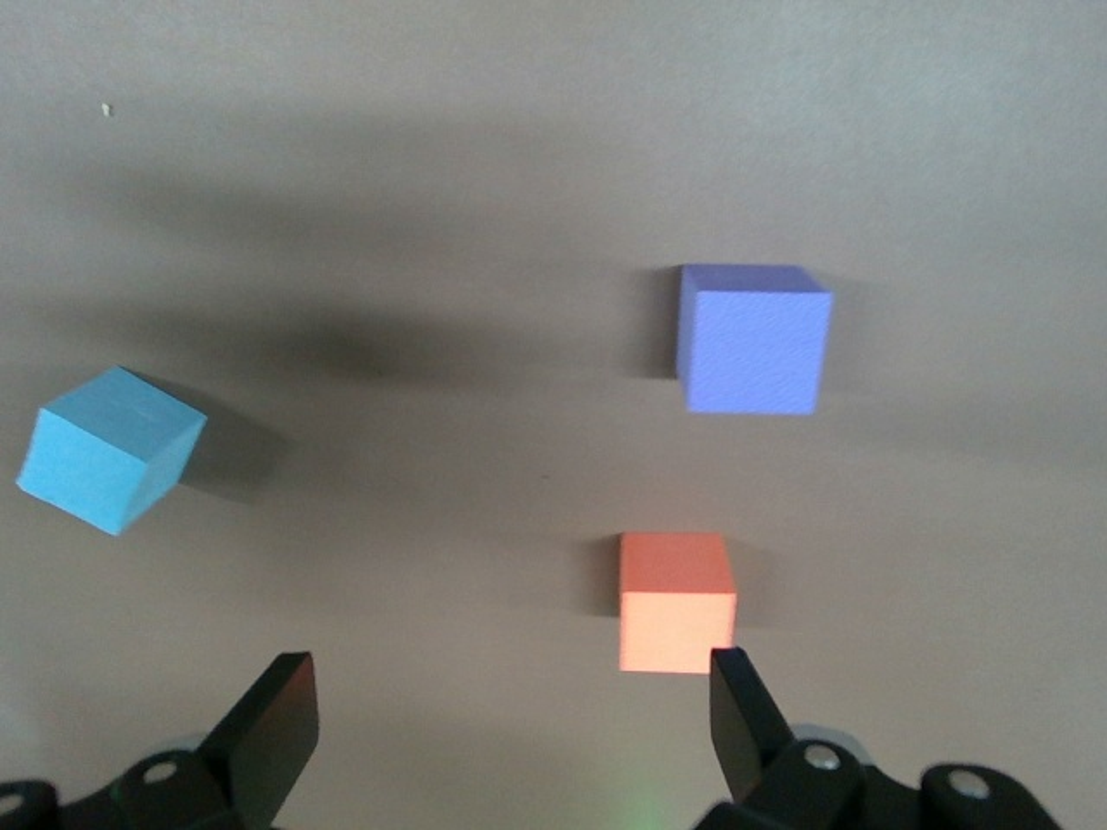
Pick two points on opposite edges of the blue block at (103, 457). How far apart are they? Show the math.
True size: about 8.5 cm
Edges: (74, 516), (142, 380)
Size in pixels = sqrt((142 - 74)^2 + (516 - 380)^2) = 152 px
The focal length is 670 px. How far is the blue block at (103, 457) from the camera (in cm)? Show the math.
Depth = focal length * true size / size in pixels = 670 * 8.5 / 152 = 37.5 cm
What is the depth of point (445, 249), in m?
0.359
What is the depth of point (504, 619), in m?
0.464
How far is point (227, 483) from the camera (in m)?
0.432
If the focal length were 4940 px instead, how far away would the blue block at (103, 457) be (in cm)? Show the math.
Depth = focal length * true size / size in pixels = 4940 * 8.5 / 152 = 276.2 cm
